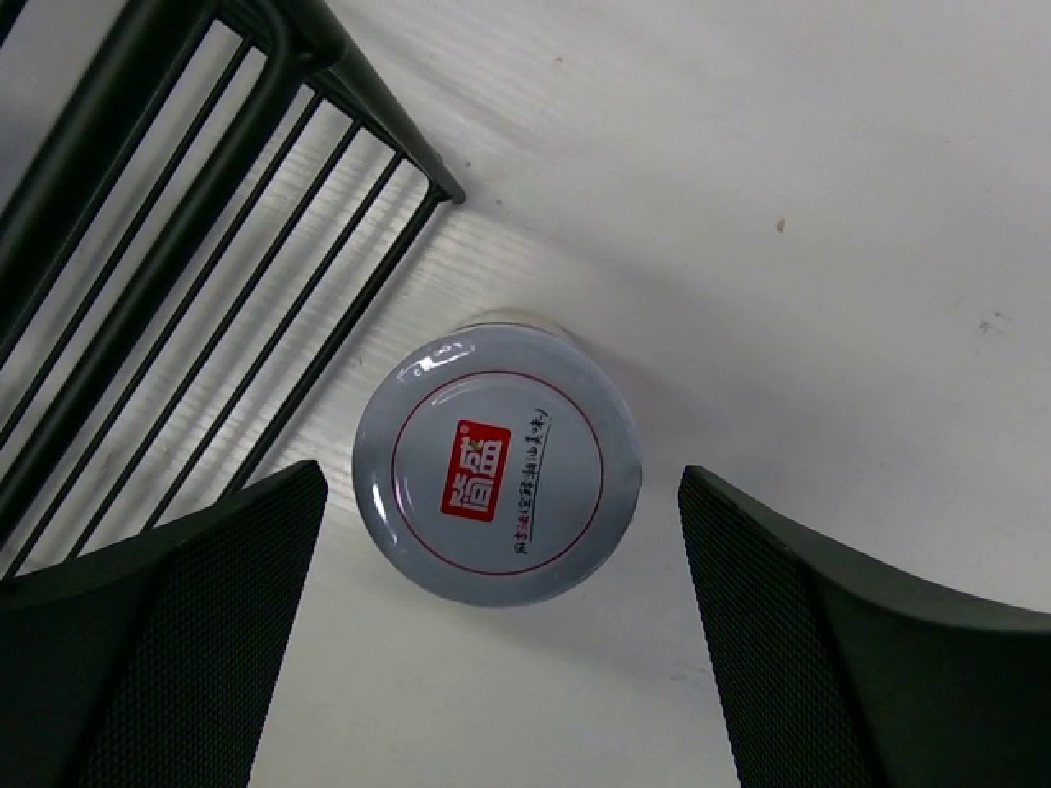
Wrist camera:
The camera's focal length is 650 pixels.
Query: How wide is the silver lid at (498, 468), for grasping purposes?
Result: ~2.3 in
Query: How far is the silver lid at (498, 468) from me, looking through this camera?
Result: ~5.2 in
